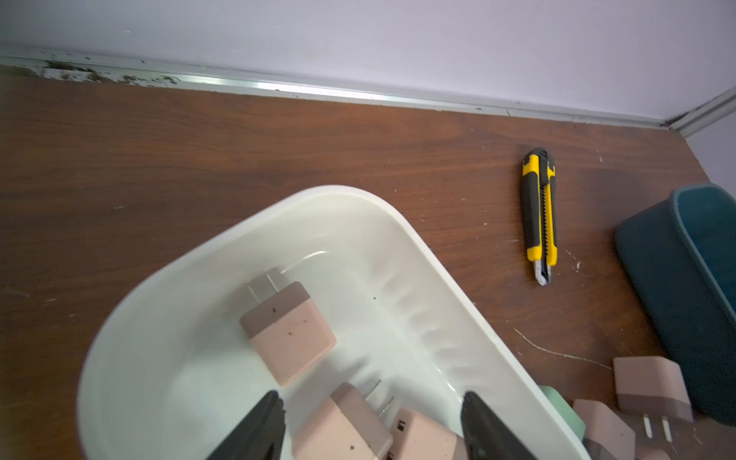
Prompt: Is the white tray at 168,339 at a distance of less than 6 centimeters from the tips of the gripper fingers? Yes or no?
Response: No

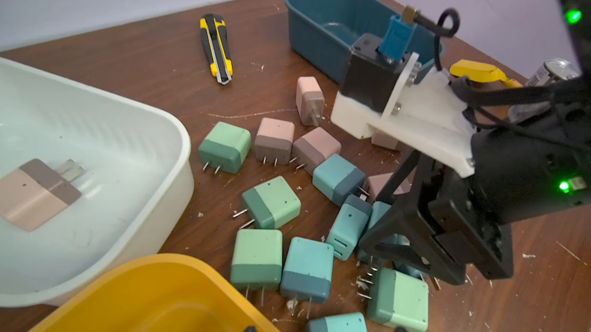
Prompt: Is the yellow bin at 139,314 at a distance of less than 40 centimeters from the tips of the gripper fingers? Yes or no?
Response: Yes

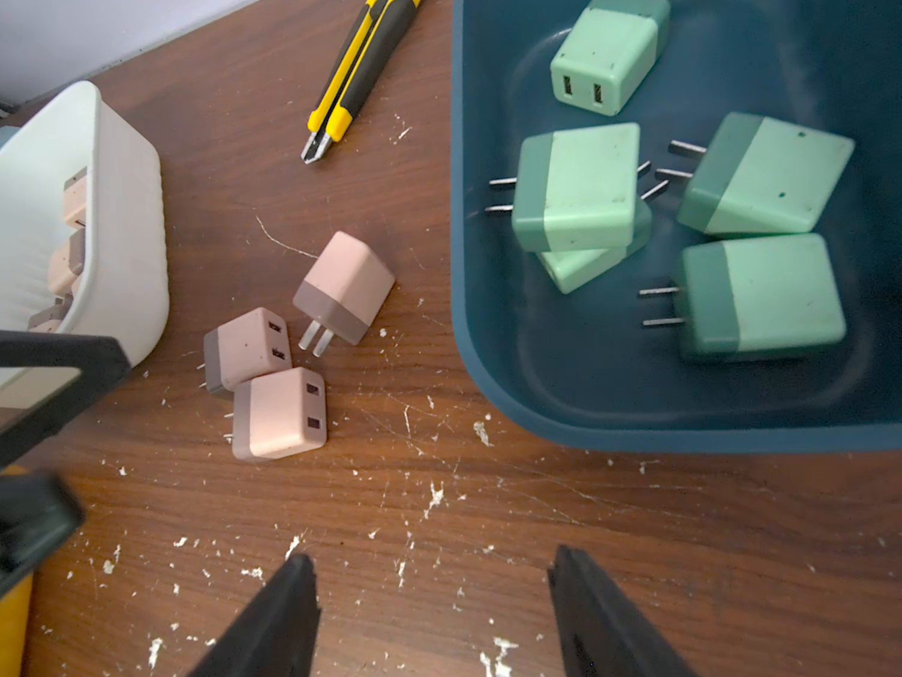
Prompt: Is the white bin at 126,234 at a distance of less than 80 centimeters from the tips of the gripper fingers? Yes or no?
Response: Yes

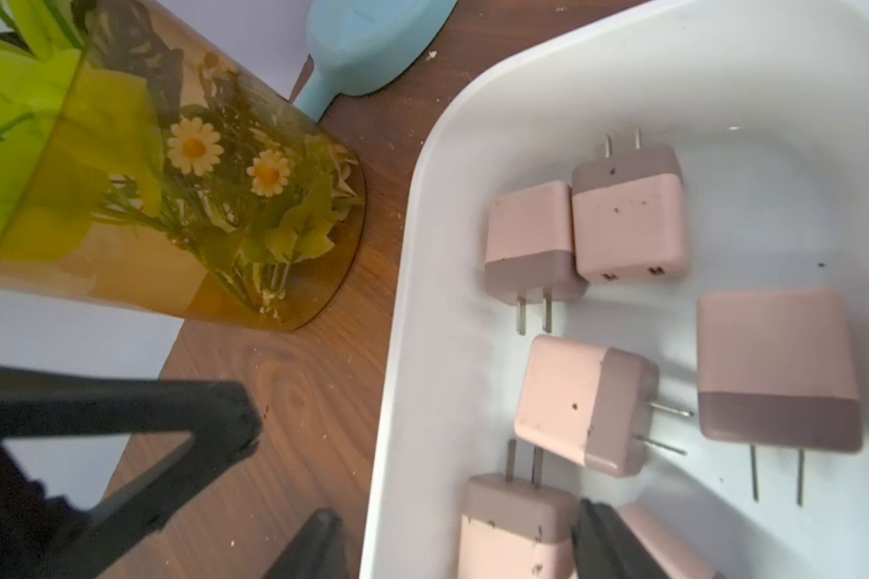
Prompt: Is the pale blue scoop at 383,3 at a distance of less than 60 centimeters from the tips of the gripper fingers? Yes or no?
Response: Yes

